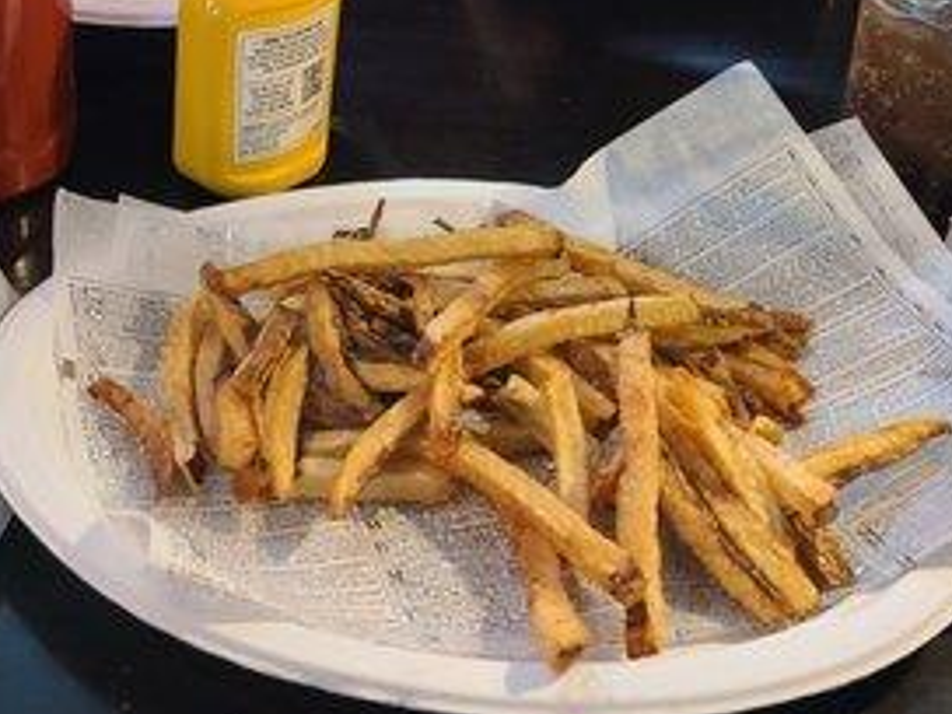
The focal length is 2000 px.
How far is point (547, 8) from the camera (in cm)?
92.8
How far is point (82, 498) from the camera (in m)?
0.57
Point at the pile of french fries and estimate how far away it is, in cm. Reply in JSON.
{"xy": [509, 411], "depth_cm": 61.6}
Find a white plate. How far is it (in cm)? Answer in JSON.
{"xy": [421, 673], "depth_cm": 53.0}
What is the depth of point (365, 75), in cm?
85.2
